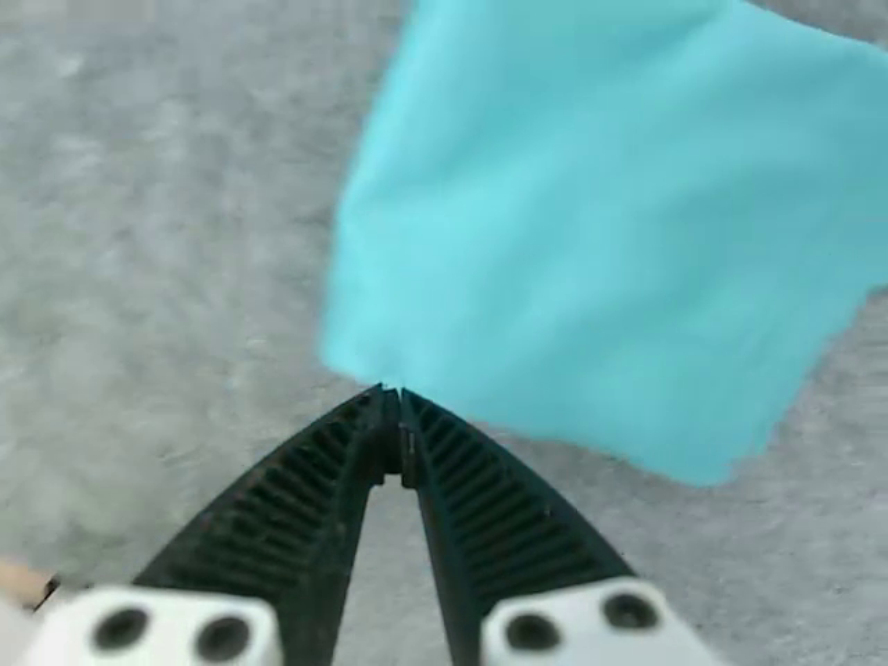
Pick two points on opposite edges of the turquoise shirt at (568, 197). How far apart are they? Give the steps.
Physical span ≈ 17.3 cm
Opposite edges: (363, 137), (872, 288)
Apparent span = √((872 - 363)² + (288 - 137)²) = 531 px
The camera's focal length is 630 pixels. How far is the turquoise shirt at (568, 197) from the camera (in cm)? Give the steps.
Depth = focal length × physical span / apparent span = 630 × 17.3 / 531 = 20.5 cm
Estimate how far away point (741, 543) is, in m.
0.280
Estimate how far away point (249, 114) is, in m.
0.200
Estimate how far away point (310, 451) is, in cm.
11.1
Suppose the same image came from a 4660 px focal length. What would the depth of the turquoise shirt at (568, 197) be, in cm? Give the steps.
Depth = focal length × physical span / apparent span = 4660 × 17.3 / 531 = 151.8 cm
